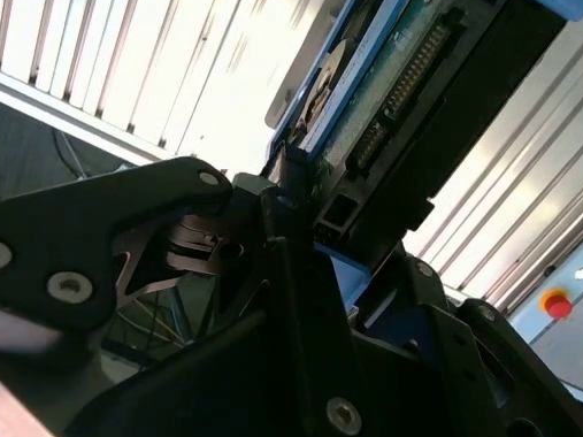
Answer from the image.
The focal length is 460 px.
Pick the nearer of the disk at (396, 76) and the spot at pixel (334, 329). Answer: The spot at pixel (334, 329).
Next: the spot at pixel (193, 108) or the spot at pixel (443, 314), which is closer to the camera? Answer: The spot at pixel (443, 314).
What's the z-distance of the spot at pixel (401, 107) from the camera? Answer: 4 inches.
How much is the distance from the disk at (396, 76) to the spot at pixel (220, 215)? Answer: 2 inches.
